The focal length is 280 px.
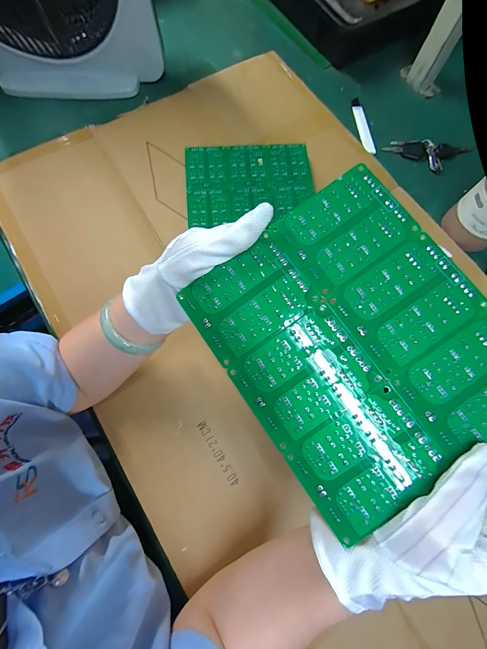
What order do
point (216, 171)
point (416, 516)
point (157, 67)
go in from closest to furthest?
1. point (416, 516)
2. point (216, 171)
3. point (157, 67)

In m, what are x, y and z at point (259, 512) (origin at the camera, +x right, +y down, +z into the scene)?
(0.020, 0.235, 0.351)

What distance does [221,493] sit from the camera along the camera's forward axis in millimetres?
360

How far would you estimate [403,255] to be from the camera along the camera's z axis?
0.203 metres

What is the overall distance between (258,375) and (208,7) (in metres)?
0.886

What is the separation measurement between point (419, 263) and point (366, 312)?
0.172ft

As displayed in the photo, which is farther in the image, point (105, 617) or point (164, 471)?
point (164, 471)

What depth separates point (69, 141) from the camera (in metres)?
0.486

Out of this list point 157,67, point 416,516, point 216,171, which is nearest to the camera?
point 416,516

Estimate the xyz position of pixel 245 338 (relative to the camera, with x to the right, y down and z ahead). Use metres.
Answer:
(0.001, 0.010, 0.208)

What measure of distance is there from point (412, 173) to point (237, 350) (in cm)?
53.8

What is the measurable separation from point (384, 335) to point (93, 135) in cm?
58.7

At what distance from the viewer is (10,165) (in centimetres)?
46.2

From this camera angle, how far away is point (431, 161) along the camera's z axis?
516 millimetres

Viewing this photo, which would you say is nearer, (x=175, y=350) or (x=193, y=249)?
(x=193, y=249)

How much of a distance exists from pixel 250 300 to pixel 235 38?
72.0 cm

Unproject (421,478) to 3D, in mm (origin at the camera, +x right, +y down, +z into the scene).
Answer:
(116, 100, 182)

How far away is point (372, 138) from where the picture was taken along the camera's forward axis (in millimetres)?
543

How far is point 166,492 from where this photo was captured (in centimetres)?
35.5

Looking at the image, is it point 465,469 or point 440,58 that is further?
point 440,58

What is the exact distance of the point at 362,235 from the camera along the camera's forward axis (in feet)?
0.683

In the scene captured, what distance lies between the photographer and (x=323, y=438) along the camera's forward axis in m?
0.193

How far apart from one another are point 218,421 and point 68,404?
0.180 meters
